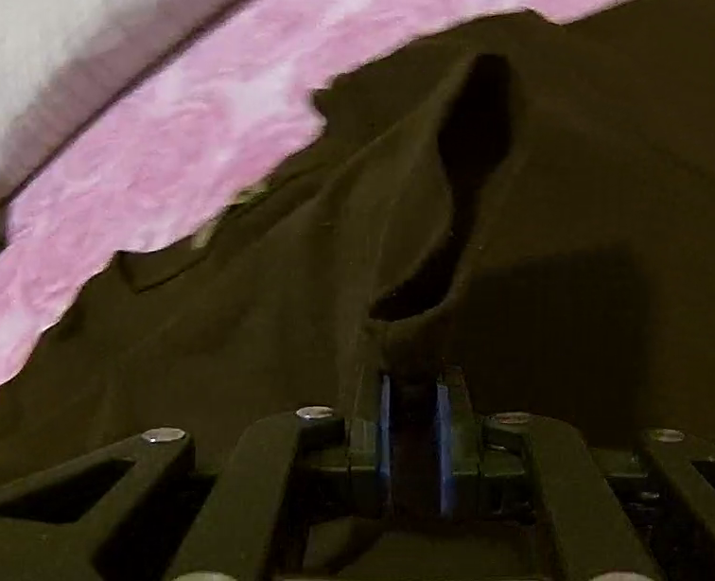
(1) From where the camera is, is point (219, 38) the more distant one compared to point (702, 529)? Yes or no?
Solution: Yes
(2) Between point (221, 87) and point (589, 507), which is at greater depth?
Solution: Point (221, 87)
(3) Which is farther away in this picture, point (174, 268) or point (126, 467)?
Solution: Point (174, 268)
(4) From this vantage point, how far off is point (34, 202)? No need to be exact.
Solution: About 57 centimeters
